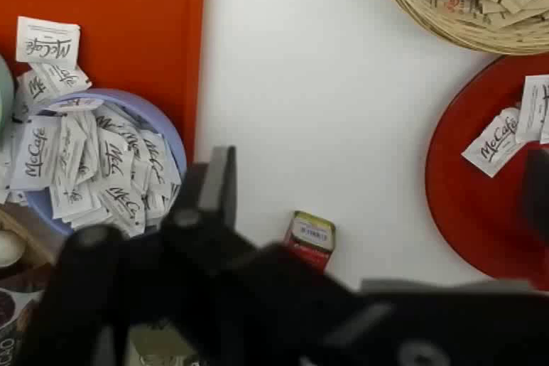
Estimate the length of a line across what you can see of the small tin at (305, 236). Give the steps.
Real size ≈ 4.8 cm
Edge pixels: (287, 229), (334, 249)
Size in the image = √((334 - 287)² + (249 - 229)²) = 51 px
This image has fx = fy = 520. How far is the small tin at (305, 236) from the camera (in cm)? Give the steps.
Distance = focal length · real size / size in the image = 520 · 4.8 / 51 = 48.9 cm
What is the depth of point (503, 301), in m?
0.095
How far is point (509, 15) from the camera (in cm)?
39.6
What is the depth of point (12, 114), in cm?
52.7
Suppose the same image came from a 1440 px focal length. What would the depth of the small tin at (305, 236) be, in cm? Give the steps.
Distance = focal length · real size / size in the image = 1440 · 4.8 / 51 = 135.5 cm
